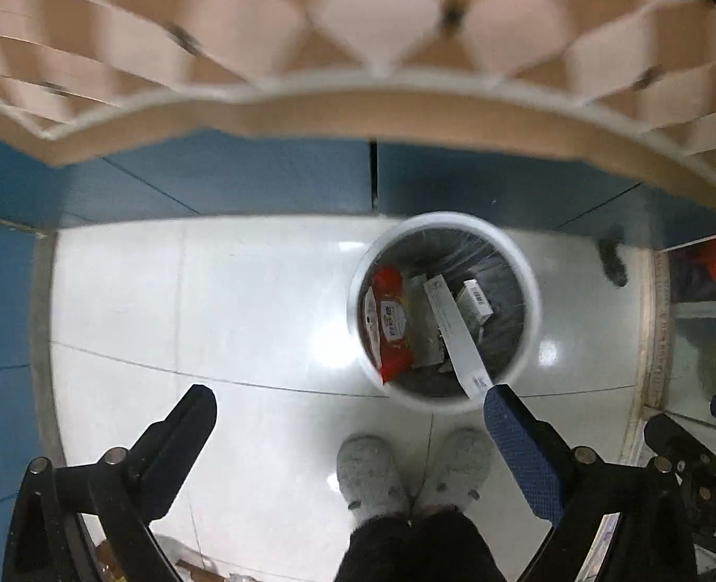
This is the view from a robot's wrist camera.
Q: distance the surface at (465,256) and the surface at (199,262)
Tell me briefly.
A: Around 0.535 m.
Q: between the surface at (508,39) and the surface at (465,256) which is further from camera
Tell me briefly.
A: Farther: the surface at (465,256)
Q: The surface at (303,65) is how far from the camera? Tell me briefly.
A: 0.140 m from the camera.
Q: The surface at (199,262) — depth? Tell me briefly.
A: Looks like 0.639 m.
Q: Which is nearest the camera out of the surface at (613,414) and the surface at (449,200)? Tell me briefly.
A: The surface at (449,200), I think.
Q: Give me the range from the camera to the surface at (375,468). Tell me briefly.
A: About 0.534 m from the camera.
